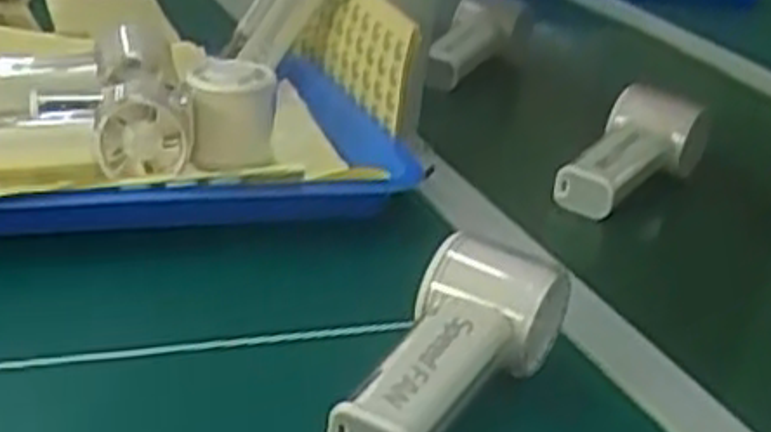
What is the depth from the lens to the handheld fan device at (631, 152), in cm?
80.7
